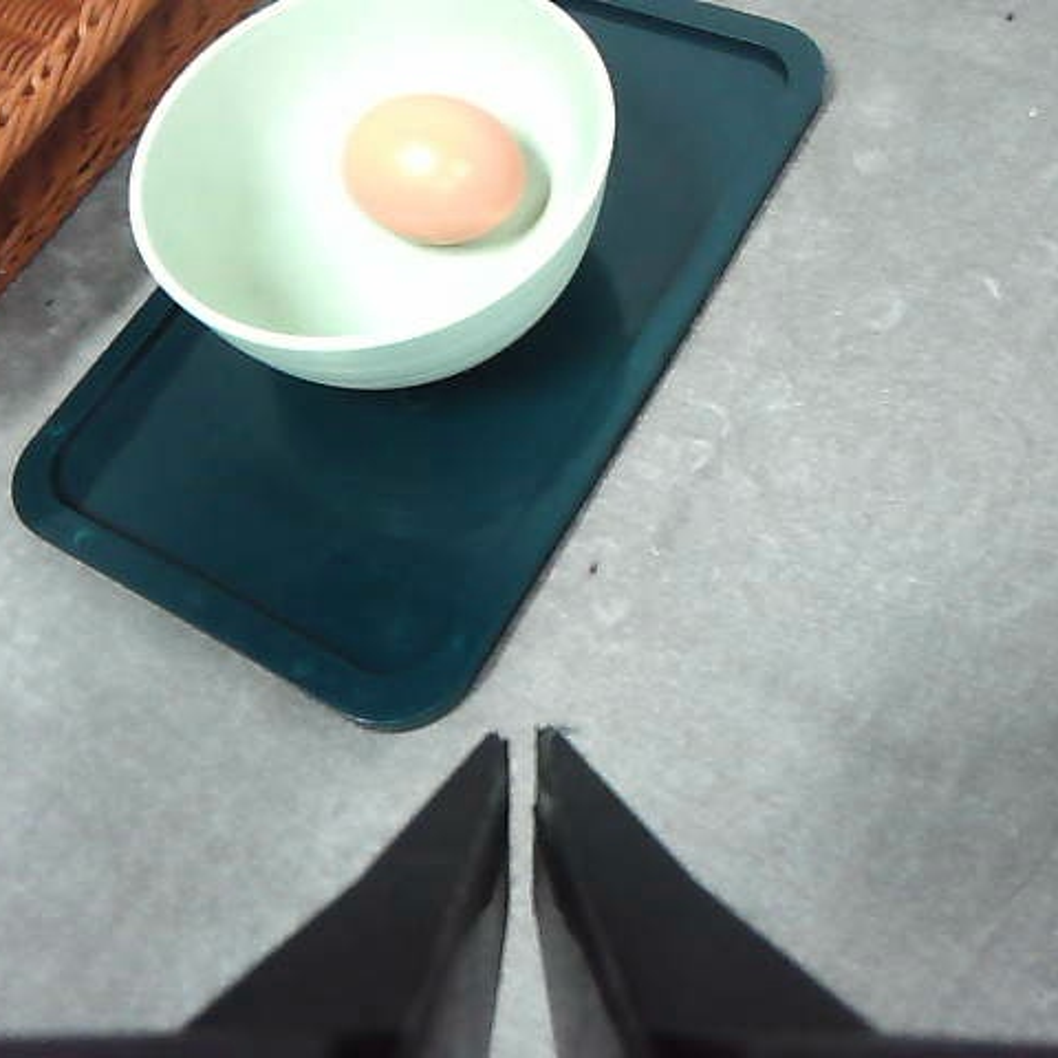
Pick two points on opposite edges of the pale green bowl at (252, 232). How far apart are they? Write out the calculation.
True size ≈ 12.8 cm
Edges: (131, 193), (600, 193)
Apparent size = 600 - 131 = 469 px
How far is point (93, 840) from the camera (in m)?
0.27
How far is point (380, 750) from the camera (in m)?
0.26
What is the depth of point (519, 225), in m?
0.31
